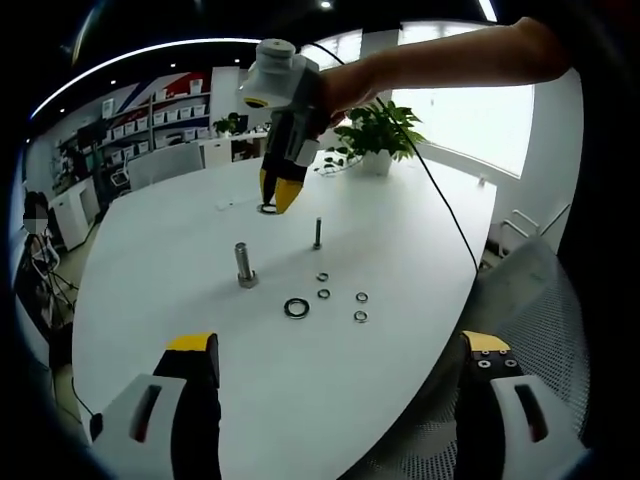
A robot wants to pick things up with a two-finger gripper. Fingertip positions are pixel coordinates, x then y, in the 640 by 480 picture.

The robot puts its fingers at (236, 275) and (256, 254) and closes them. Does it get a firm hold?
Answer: Yes

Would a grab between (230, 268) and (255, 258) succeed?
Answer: Yes

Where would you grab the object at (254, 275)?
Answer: [[229, 267], [257, 261]]

